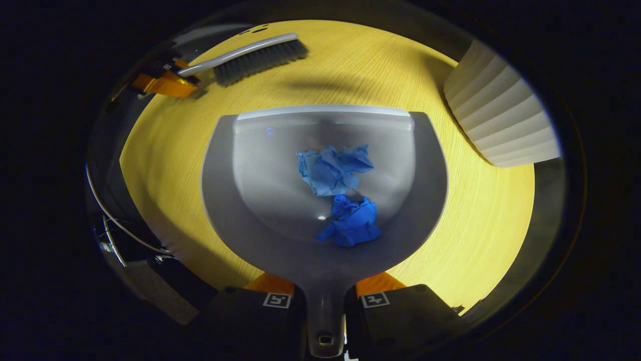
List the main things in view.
Dustpan, crumpled blue scraps, brush, ribbed white object, wooden surface, gripper
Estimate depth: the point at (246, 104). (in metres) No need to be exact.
Around 0.16 m
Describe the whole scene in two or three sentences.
A wide-angle view looks down on a light wooden surface surrounded by darkness. A grey dustpan with two crumpled blue pieces in it is held at the bottom by a gripper with orange parts and black-and-white markers. A dark-bristled brush is at the upper left, and a white ribbed object stands at the upper right.
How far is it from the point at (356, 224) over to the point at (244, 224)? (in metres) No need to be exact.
Around 0.10 m
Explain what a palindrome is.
A palindrome is a word or phrase that reads the same forwards and backwards, such as "level".
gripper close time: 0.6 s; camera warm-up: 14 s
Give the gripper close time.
0.6 s
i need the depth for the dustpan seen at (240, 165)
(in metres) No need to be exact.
Around 0.15 m
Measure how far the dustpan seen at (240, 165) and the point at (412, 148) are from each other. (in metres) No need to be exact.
Around 0.18 m
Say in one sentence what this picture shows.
A grey dustpan holding crumpled blue scraps is held over a round wooden surface, with a brush and a ribbed white object nearby.
